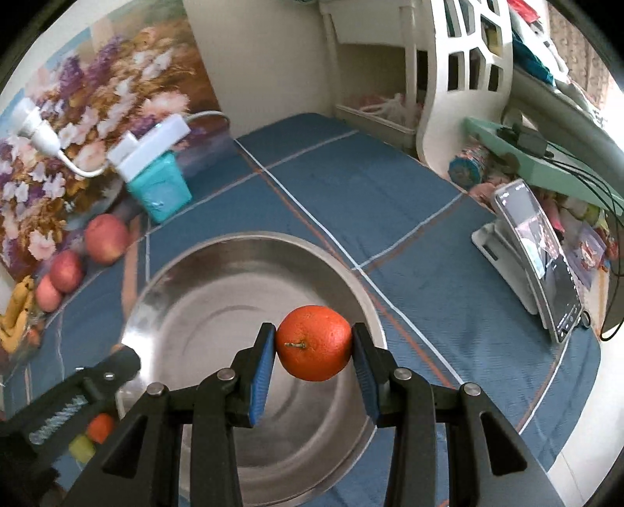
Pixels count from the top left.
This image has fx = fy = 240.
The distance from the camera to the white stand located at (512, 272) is 0.179 meters.
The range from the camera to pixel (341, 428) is 0.134 meters.
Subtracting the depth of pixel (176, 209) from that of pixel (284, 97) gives 0.103 meters.
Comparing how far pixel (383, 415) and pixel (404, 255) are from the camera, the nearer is pixel (383, 415).
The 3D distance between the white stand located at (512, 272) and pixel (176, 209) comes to 0.438 meters.
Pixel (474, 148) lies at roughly 0.267 meters from the camera.
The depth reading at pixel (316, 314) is 0.115 meters.
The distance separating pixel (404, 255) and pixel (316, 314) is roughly 0.138 meters.
